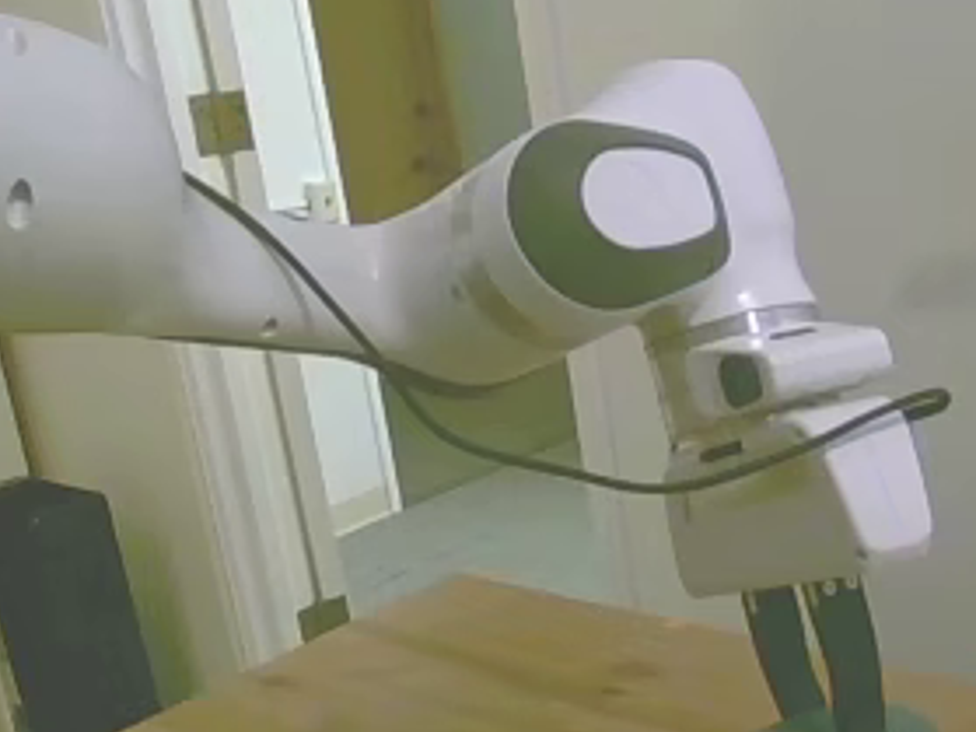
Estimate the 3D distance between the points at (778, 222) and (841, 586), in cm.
17.3
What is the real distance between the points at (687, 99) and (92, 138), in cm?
28.0
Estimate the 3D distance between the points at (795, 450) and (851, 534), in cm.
5.4
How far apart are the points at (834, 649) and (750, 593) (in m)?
0.08
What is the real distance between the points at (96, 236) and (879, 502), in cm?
31.5
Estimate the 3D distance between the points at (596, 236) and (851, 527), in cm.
16.0
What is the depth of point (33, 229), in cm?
43.9
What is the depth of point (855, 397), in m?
0.59
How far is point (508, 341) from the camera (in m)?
0.62
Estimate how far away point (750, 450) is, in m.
0.64
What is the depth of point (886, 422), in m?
0.58
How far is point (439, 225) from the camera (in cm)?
61.9
